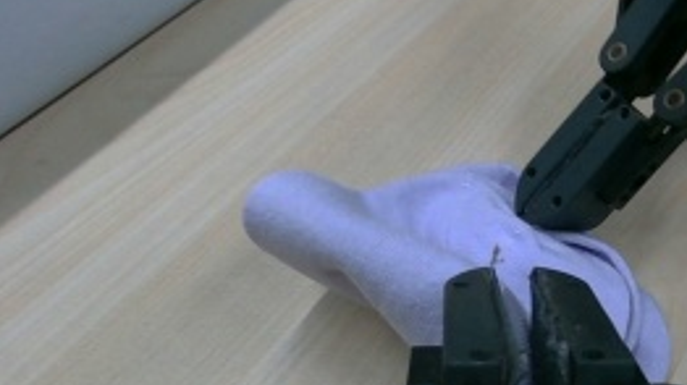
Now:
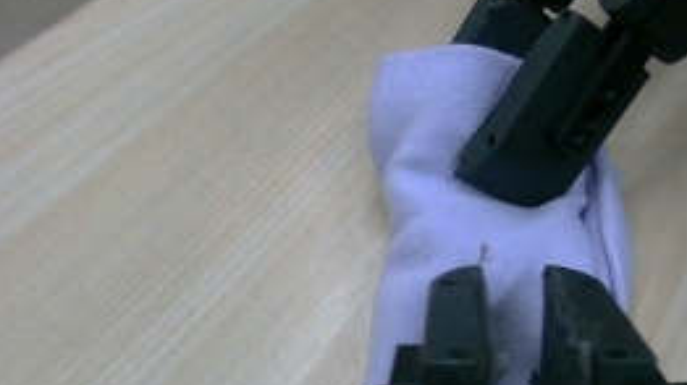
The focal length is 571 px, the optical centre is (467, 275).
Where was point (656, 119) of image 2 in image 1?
[677, 179]
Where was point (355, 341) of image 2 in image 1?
hidden
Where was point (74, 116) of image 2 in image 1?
[186, 179]
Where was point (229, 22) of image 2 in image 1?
[308, 94]
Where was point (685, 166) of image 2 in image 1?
out of view
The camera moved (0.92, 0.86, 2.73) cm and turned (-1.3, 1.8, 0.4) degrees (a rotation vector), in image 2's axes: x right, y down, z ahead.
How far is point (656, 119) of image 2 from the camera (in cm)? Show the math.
In image 1: (677, 179)
Lens distortion: small
Corrected for the turn = (677, 179) rotated by (1.3, -1.8, -0.4) degrees = (657, 165)
Shift in y = 165 - 119 = 46 px
Pixels from centre = 165 - 275 = -110 px
Depth = (focal length * move down - pixels from centre * move ahead) / shift = (571 * 0.86 - (-110) * 2.73) / 46 = (491.06 - (-300.3)) / 46 = 791.36 / 46 = 17.2 cm
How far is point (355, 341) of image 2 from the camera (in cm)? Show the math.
In image 1: hidden, so can't triangulate
Depth by eye ~ 12.7 cm
